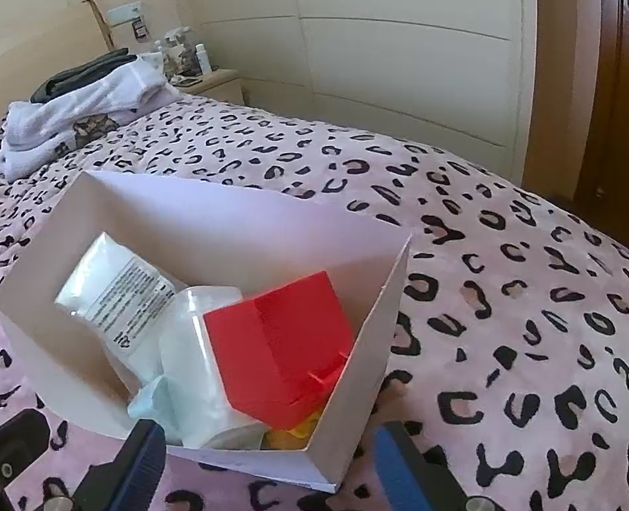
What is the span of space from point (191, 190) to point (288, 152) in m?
0.401

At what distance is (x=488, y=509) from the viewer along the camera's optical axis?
6.9 cm

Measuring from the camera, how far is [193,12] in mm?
1698

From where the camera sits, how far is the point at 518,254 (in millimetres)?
402

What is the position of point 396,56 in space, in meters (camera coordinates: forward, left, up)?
(1.088, -0.253, 0.596)

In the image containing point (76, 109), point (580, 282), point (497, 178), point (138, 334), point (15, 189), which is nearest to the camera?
point (138, 334)

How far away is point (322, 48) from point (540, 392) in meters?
1.311

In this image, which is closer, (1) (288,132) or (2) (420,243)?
(2) (420,243)

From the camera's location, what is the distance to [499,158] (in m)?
1.017

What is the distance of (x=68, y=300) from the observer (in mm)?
207

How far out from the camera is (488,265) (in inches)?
15.38

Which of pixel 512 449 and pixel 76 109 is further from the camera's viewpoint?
pixel 76 109

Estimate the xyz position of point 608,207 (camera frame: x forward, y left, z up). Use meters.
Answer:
(1.176, -1.061, 0.215)

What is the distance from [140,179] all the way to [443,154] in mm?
459

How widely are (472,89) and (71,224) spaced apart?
40.78 inches

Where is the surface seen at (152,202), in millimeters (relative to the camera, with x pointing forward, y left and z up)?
(228, 96, 34)

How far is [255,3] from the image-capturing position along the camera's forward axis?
4.508 ft

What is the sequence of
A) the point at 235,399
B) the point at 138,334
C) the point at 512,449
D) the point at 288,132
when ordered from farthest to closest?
the point at 288,132
the point at 512,449
the point at 138,334
the point at 235,399

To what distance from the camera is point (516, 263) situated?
1.285 feet

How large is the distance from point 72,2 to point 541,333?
2034 millimetres

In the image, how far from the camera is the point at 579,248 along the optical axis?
41.7 cm

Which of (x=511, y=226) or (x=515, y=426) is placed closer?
(x=515, y=426)

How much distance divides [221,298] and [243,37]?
167.9 centimetres
